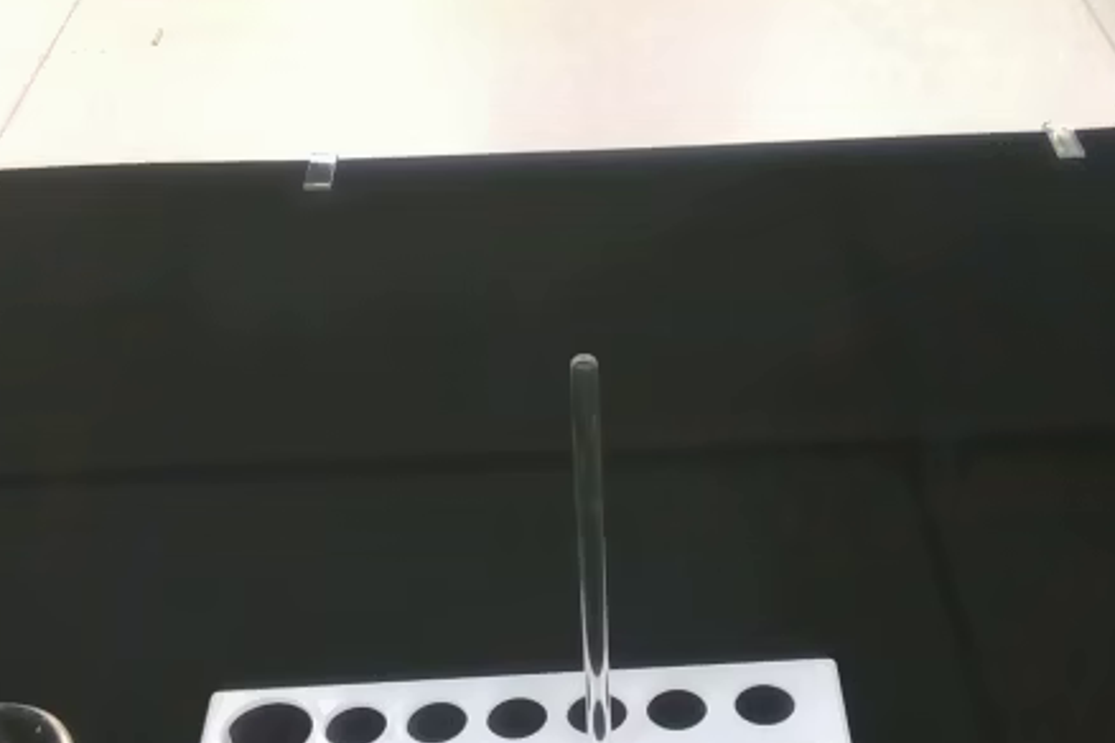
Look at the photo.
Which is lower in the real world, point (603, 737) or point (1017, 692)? point (1017, 692)
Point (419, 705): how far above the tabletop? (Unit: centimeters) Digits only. 8.8
